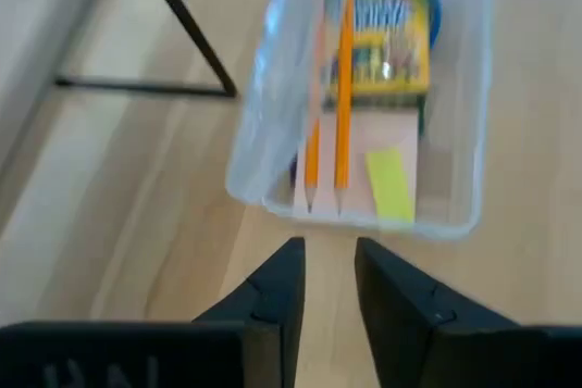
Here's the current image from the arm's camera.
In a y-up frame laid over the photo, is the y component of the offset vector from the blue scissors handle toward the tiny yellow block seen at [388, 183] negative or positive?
Negative

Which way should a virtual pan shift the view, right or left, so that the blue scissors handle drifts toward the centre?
Right

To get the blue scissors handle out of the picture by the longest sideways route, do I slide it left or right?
Left

